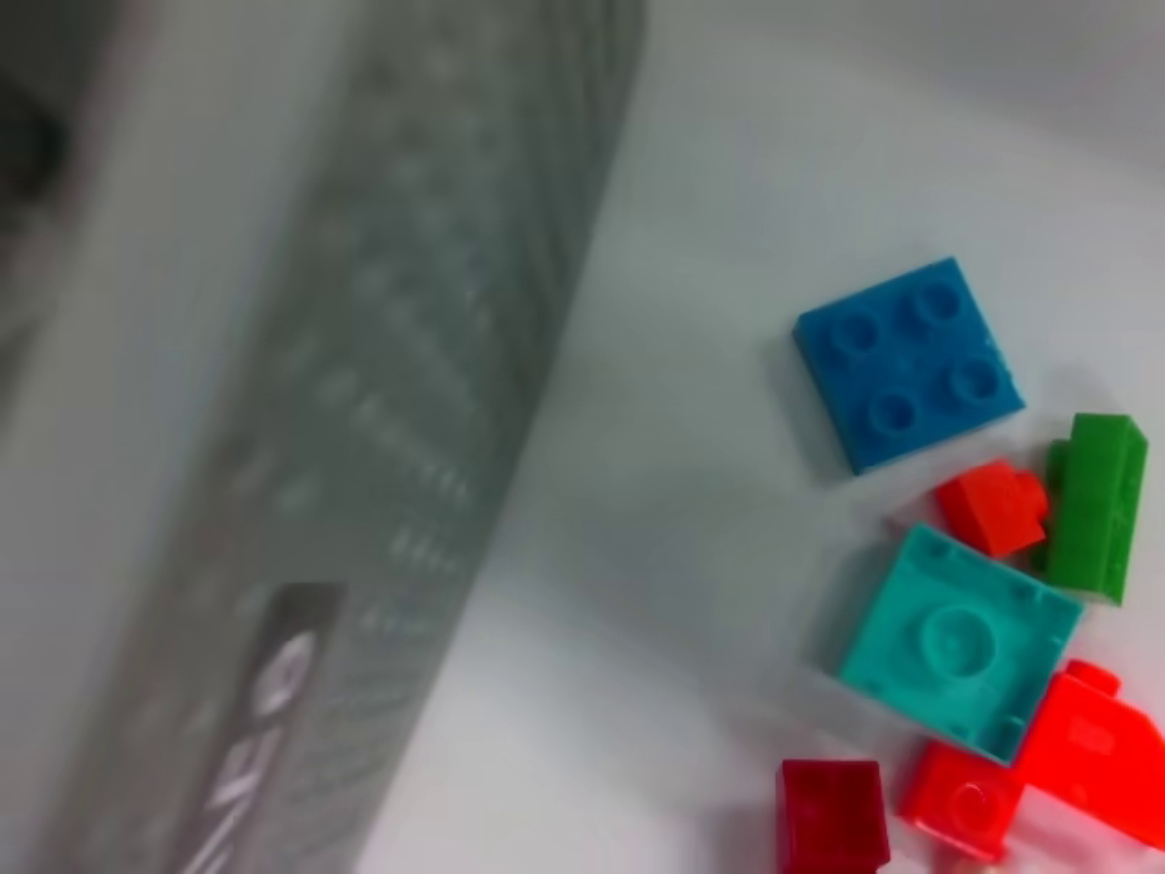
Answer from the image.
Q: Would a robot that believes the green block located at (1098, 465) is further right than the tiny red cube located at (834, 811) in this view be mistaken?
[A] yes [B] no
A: B
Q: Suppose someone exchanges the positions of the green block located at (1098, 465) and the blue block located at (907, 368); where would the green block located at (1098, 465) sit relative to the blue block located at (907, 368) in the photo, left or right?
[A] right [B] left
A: B
